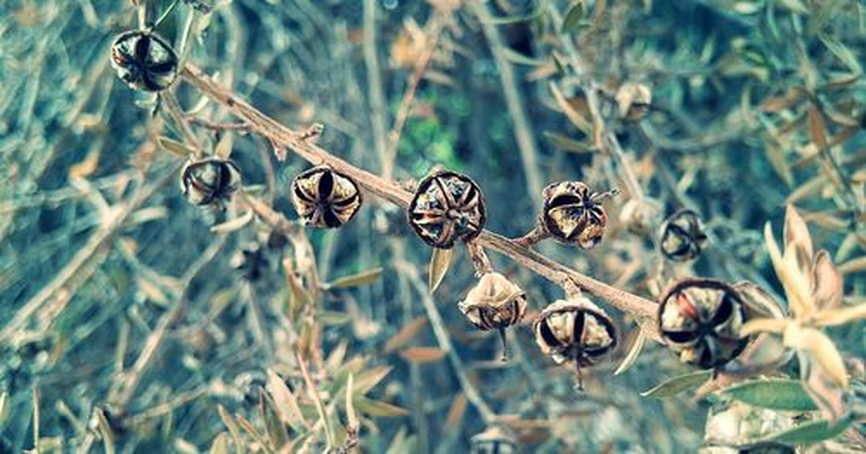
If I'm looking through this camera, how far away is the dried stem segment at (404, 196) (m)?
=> I'd say 0.139 m.
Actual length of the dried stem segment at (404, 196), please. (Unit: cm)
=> Probably 5.4 cm.
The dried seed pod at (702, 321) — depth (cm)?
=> About 12.4 cm.
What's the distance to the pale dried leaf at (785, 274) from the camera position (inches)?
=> 5.1 in from the camera.
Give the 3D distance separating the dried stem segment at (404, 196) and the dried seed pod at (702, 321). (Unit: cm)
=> approx 3.3 cm
